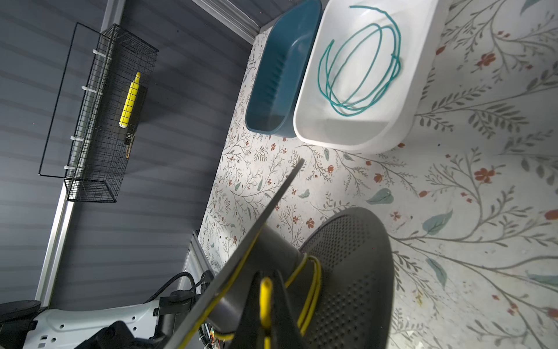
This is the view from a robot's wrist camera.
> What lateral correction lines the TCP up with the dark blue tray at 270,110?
0.009 meters to the right
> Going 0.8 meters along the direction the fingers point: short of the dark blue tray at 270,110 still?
no
